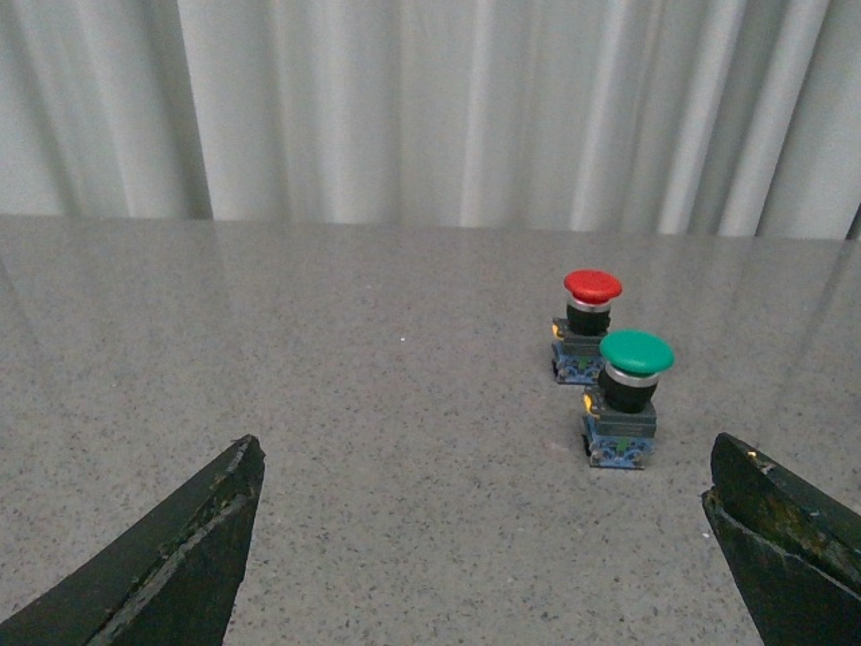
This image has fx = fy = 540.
the red button near (589, 285) side-to-side offset from the gripper axis (mm) = 96 to the right
remaining stroke from the gripper tips to the red button near (589, 285) (mm) = 242
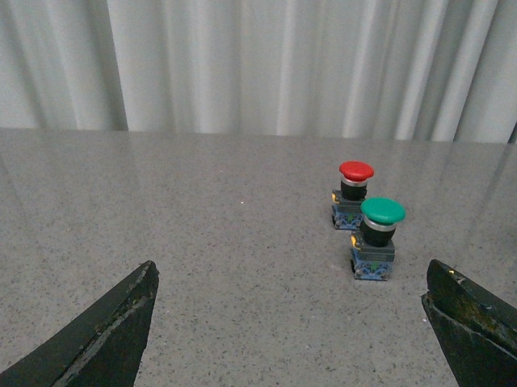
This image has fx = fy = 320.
the green-capped button near (381, 210) side-to-side offset from the gripper axis (mm) = 95 to the right
remaining stroke from the gripper tips to the green-capped button near (381, 210) (mm) = 152
